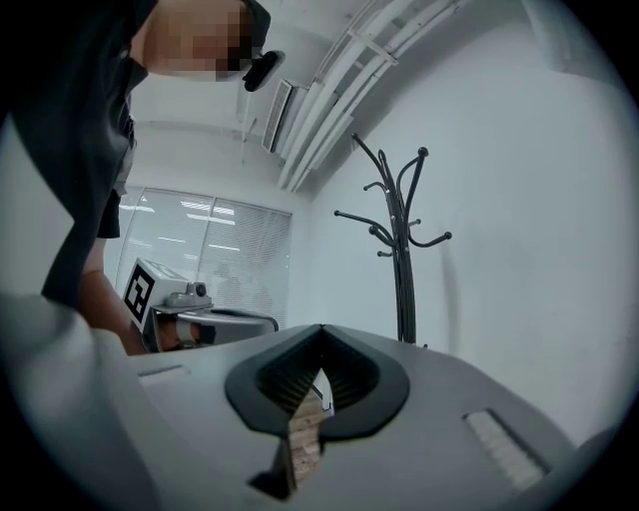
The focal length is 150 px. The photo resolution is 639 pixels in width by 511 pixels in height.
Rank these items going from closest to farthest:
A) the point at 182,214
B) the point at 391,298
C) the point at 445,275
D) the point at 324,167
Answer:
the point at 445,275, the point at 391,298, the point at 182,214, the point at 324,167

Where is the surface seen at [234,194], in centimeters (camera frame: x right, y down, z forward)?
(-112.1, -72.6, 173.3)

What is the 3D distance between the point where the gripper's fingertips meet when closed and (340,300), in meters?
1.179

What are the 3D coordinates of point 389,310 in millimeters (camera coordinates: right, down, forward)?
(397, 350, 786)

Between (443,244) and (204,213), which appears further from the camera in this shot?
(204,213)

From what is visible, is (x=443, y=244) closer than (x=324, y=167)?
Yes

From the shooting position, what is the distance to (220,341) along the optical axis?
119 mm

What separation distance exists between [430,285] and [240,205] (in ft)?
6.770

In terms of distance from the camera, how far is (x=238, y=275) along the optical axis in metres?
1.599

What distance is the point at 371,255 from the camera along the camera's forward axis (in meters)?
0.984

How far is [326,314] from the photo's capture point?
1361 mm

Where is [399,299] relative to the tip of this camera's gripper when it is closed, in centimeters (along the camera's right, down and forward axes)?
(21.6, 7.9, 25.3)

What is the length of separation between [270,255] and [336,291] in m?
0.985

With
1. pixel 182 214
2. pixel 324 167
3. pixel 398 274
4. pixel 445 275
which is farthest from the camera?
pixel 324 167

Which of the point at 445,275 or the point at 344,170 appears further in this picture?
the point at 344,170

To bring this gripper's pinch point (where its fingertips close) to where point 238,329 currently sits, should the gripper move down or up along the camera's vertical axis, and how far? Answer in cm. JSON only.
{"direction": "down", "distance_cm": 2.4}

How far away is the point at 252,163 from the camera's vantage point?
190.4 cm

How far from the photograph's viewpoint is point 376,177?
103.0cm

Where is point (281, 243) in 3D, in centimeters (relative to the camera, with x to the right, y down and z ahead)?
(-51.1, -9.1, 190.8)

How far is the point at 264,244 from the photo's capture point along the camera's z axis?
1.806 meters

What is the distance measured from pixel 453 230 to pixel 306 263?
5.447 ft

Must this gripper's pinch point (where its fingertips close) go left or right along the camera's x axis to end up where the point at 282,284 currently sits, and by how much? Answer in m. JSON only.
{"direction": "left", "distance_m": 0.468}

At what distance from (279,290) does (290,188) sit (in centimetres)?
144.8

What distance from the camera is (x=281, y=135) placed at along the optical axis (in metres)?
1.529

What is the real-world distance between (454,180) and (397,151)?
1.627ft

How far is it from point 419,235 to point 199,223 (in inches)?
83.65

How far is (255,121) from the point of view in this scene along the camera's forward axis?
162.7 centimetres
